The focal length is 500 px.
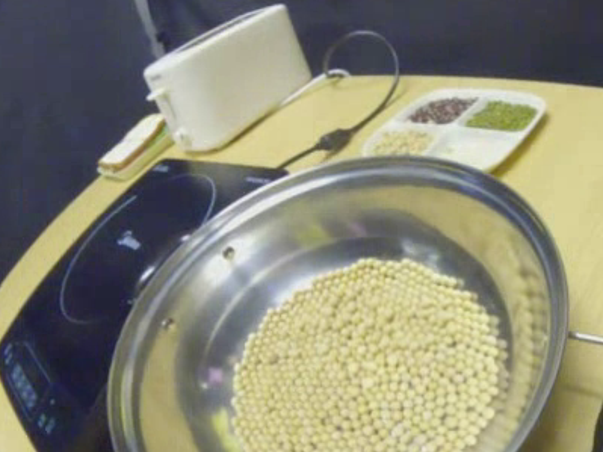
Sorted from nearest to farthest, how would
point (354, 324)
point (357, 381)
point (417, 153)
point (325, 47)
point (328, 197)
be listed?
point (357, 381)
point (354, 324)
point (328, 197)
point (417, 153)
point (325, 47)

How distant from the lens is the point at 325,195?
347 mm

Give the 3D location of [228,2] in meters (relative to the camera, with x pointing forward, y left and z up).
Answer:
(0.896, 0.209, 0.492)

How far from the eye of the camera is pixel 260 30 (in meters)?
0.66

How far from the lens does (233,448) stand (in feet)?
0.90

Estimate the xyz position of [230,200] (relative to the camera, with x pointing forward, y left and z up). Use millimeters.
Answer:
(438, 66, 26)

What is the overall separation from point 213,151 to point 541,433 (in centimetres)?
58.8

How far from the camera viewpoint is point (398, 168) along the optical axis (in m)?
0.32

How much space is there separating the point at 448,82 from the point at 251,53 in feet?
0.94

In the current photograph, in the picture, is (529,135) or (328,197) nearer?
(328,197)

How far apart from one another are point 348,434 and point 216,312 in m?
0.14

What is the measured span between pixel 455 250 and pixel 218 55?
0.49 m

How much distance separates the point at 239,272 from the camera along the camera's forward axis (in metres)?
0.36

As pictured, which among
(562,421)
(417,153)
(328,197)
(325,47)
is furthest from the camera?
(325,47)

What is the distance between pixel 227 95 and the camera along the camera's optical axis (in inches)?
25.78

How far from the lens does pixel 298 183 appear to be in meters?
0.35

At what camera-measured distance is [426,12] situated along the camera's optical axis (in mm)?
655

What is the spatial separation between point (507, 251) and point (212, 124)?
1.663 feet

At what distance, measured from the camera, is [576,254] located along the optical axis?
29.4cm

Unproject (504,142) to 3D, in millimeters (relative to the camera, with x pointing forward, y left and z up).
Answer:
(410, -178, 89)

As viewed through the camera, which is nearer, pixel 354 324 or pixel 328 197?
pixel 354 324

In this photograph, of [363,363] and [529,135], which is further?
[529,135]

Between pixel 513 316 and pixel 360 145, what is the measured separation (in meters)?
0.34
